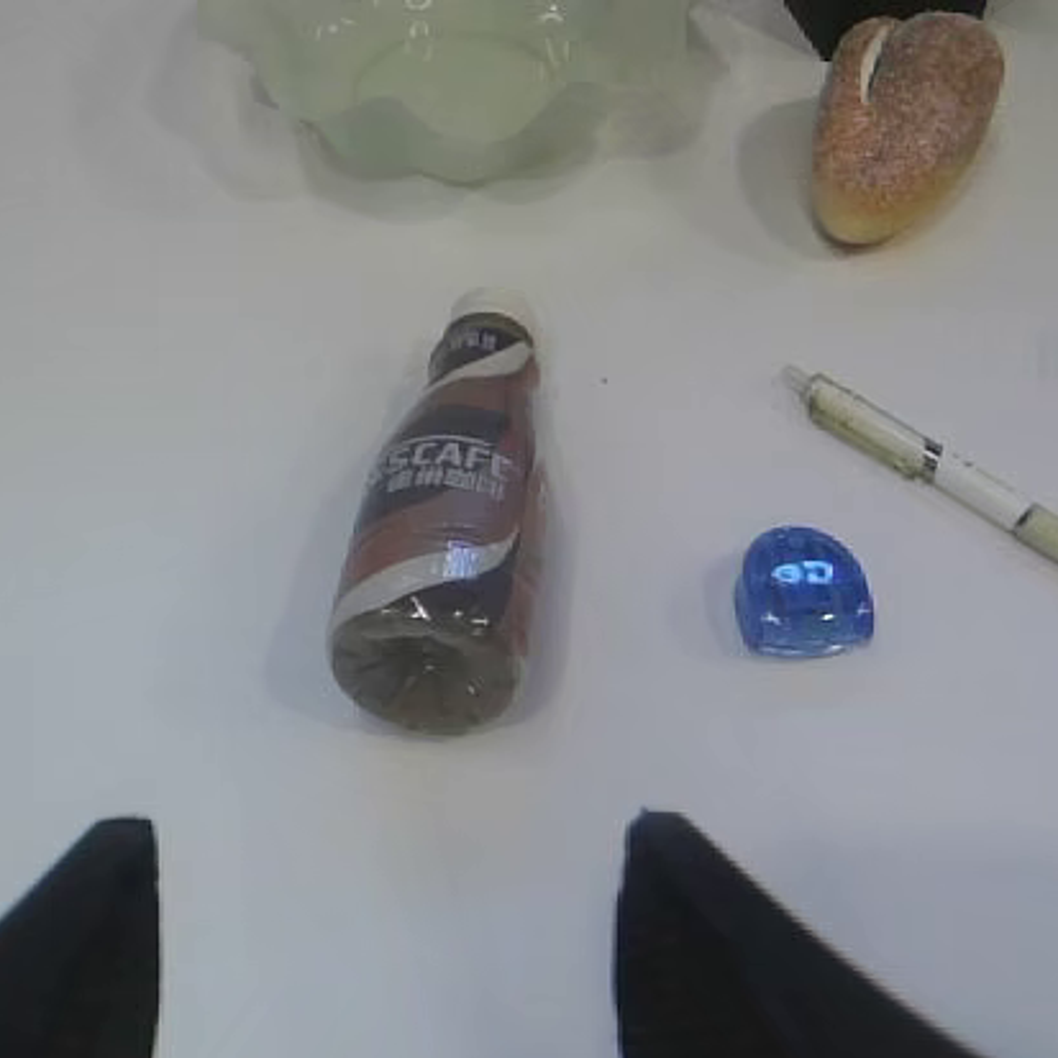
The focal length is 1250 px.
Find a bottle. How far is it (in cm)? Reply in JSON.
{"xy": [431, 608], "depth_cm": 32.9}
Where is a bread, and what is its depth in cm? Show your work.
Position in the image: (910, 96)
Edges: (822, 104), (974, 150)
Apparent span = √((974 − 822)² + (150 − 104)²) = 159 px
Real span ≈ 5.7 cm
Distance = focal length × real span ÷ apparent span = 1250 × 5.7 ÷ 159 = 44.8 cm
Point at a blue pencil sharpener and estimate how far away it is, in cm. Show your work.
Position in the image: (803, 587)
Edges: (804, 529), (804, 657)
Apparent span = 657 − 529 = 128 px
Real span ≈ 4.1 cm
Distance = focal length × real span ÷ apparent span = 1250 × 4.1 ÷ 128 = 40.0 cm
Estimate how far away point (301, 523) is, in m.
0.425
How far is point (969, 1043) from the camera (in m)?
0.314
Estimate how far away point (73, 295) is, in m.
0.503
